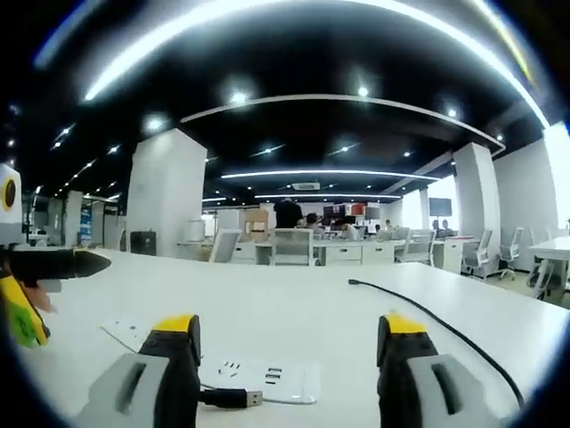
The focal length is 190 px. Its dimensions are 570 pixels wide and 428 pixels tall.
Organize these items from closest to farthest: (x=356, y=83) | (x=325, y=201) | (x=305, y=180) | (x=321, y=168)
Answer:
(x=356, y=83)
(x=321, y=168)
(x=305, y=180)
(x=325, y=201)

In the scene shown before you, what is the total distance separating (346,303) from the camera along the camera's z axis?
331 millimetres

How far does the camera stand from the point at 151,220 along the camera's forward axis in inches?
87.28

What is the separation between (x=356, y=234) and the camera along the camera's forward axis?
3828mm

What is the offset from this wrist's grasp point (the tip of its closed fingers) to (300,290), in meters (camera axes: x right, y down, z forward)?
(0.021, 0.098, 0.304)

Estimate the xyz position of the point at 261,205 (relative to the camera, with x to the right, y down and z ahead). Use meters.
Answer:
(-0.809, -0.652, 5.871)

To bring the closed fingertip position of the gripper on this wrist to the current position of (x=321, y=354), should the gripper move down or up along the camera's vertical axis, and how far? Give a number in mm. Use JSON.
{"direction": "down", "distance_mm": 90}

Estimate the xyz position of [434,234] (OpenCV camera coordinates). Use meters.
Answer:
(1.830, 0.108, 1.818)

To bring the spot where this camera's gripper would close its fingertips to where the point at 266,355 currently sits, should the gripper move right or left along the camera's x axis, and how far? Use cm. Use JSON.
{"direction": "left", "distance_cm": 3.4}

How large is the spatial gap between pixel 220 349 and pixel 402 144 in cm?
478.1

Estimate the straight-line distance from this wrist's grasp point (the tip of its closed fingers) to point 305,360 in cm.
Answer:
9.7

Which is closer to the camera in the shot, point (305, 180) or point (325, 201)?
point (305, 180)

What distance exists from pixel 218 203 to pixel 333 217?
3609 millimetres

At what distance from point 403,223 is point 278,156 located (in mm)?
4382

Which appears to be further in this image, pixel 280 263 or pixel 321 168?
pixel 321 168

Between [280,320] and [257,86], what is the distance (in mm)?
2935

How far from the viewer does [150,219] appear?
87.48 inches

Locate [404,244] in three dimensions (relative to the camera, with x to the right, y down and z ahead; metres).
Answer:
(1.405, 0.221, 1.927)

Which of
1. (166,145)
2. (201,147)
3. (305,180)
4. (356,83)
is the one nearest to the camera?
(356,83)

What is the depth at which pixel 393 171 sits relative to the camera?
4.952 meters

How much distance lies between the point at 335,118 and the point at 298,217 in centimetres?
195.6

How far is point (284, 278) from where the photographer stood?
547 millimetres

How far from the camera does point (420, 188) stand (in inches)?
200.86

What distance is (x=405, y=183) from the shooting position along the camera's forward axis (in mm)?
5064

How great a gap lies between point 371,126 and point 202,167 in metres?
3.324

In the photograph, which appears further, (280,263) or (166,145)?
(166,145)

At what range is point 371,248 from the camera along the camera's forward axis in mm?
1963
